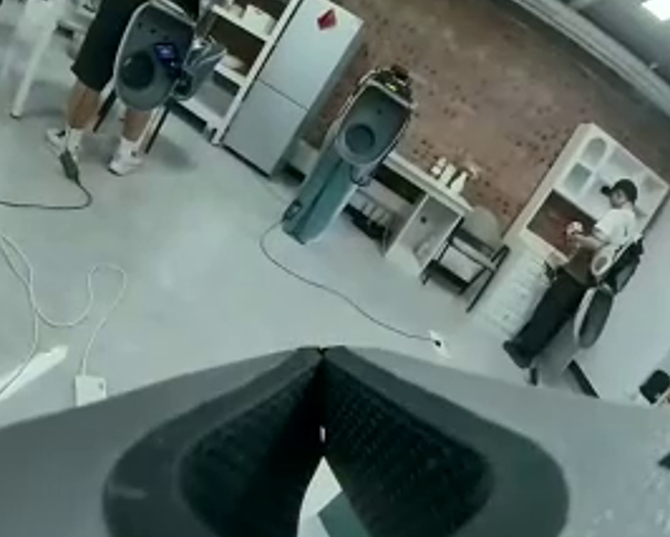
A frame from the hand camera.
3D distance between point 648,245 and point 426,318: 2.37 metres.
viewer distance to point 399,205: 3.34 metres.
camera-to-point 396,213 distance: 3.37 metres.
